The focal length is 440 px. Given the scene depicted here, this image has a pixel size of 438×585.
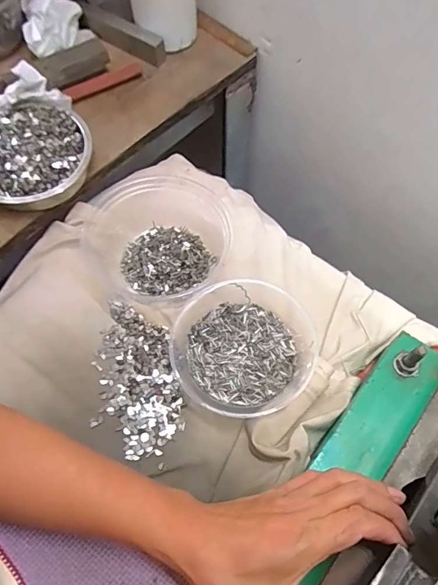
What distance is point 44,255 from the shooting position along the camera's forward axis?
473mm

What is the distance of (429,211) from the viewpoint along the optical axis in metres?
0.532

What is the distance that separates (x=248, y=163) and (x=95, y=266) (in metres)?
0.335

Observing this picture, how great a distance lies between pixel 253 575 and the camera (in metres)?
0.229

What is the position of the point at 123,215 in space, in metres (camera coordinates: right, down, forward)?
(-0.096, -0.075, 0.463)

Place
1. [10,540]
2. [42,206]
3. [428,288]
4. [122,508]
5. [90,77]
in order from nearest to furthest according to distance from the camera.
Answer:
[122,508], [10,540], [42,206], [90,77], [428,288]

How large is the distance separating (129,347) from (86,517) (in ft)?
0.554

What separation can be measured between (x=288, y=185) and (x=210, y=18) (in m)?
0.230

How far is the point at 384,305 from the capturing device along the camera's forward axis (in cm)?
43.1

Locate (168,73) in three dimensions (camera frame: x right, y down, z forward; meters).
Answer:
(-0.057, -0.251, 0.551)

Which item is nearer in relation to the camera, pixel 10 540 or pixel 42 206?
pixel 10 540

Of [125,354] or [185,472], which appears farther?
[125,354]

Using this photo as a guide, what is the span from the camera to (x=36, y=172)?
45.8cm

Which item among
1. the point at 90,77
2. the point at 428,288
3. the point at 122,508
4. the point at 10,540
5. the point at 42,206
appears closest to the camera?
the point at 122,508

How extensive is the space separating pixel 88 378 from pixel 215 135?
38.8 centimetres

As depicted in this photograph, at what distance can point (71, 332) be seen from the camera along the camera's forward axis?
0.425m

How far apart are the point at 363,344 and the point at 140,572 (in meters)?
0.270

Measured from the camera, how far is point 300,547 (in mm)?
229

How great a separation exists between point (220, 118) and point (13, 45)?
251 mm

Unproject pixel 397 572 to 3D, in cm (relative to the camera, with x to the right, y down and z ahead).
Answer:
(10.4, 16.3, 23.0)

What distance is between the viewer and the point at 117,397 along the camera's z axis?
0.388 metres

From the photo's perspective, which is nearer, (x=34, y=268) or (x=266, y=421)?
(x=266, y=421)

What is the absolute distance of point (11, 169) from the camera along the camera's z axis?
0.462 metres
